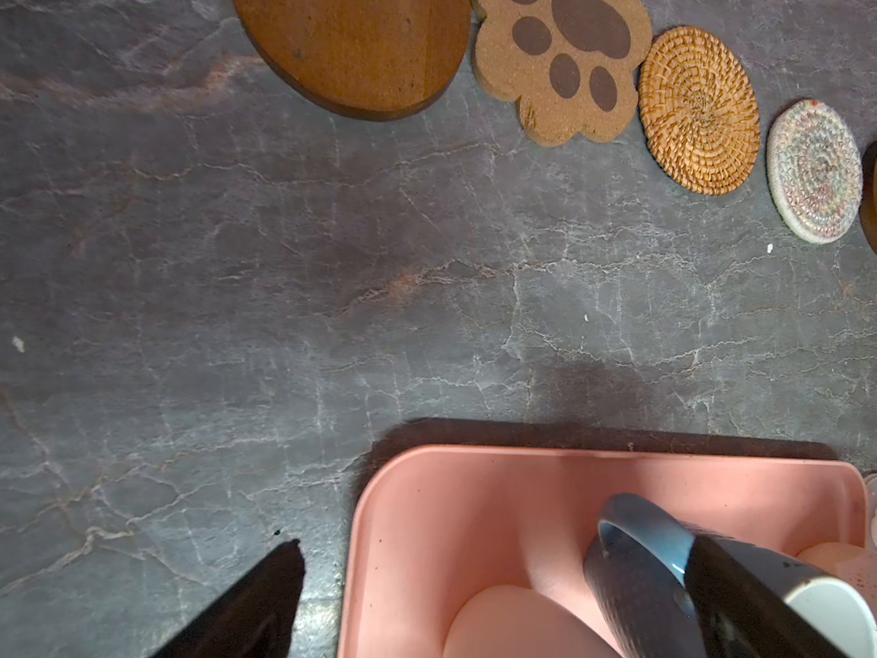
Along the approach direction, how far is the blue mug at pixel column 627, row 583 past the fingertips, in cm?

5.4

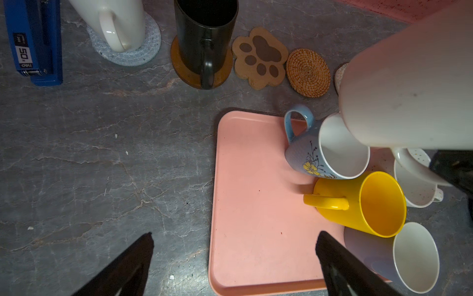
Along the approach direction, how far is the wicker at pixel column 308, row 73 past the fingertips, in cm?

32.0

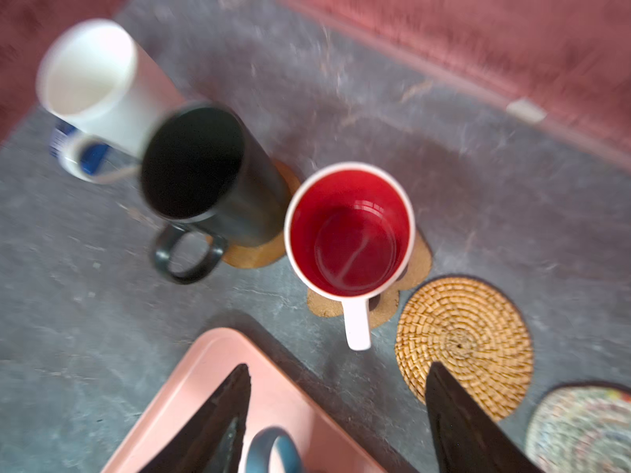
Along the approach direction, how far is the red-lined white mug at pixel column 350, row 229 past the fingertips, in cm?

16.0

